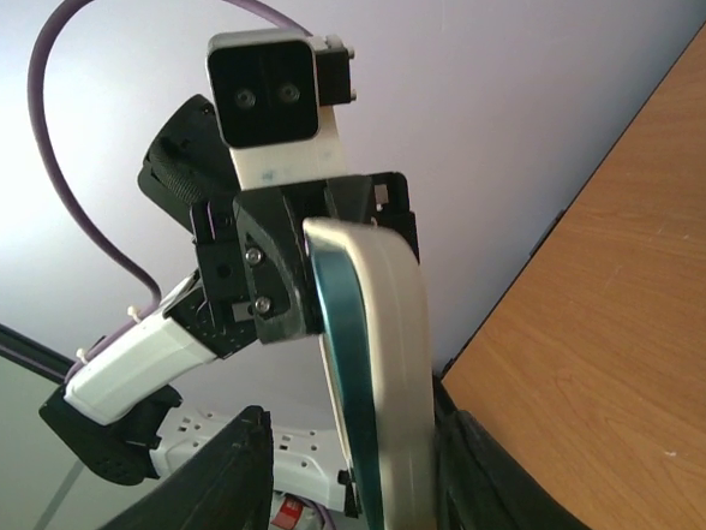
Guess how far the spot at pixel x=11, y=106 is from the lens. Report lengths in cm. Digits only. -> 62.2
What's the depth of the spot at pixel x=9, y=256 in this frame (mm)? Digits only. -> 670
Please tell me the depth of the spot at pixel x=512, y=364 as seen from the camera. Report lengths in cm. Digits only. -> 57.9
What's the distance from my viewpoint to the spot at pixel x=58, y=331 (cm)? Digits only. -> 70.3
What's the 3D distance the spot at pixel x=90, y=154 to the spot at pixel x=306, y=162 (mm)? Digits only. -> 571
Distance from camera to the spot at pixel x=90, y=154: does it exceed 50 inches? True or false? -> False
